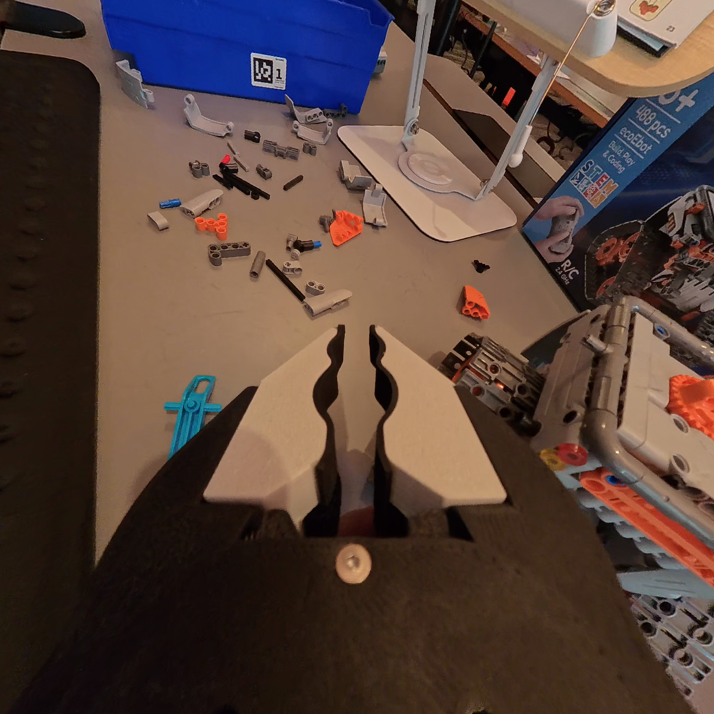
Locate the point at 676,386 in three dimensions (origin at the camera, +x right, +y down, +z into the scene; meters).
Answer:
(0.125, 0.011, 0.117)

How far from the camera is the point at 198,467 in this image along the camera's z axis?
69 mm

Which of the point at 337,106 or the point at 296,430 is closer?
the point at 296,430

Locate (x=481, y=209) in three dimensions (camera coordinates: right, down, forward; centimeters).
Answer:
(15.7, -18.6, 37.7)

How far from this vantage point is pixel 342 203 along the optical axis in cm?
31.4

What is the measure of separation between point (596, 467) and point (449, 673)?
0.09m

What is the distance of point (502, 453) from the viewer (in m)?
0.07

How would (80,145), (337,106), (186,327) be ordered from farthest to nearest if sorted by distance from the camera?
(337,106)
(80,145)
(186,327)

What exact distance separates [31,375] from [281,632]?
0.593 feet

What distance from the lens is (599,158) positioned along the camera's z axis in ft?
0.97

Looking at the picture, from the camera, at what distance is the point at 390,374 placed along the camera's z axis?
3.93 inches

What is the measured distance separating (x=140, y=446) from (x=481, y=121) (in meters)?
0.71

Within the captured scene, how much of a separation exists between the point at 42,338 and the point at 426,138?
1.621 feet

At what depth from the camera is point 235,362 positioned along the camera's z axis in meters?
0.20

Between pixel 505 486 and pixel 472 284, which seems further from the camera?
pixel 472 284

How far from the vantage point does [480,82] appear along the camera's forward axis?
2.57m

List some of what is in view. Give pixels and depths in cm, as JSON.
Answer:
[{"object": "printed box", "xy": [637, 185], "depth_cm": 27.0}, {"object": "grey wedge-shaped panel", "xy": [326, 301], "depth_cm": 23.2}, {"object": "grey table", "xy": [154, 328], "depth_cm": 19.3}, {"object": "black axle", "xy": [284, 280], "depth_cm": 23.6}, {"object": "orange triangular plate", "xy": [346, 228], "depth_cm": 29.0}]

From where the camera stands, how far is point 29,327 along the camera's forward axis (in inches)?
6.07
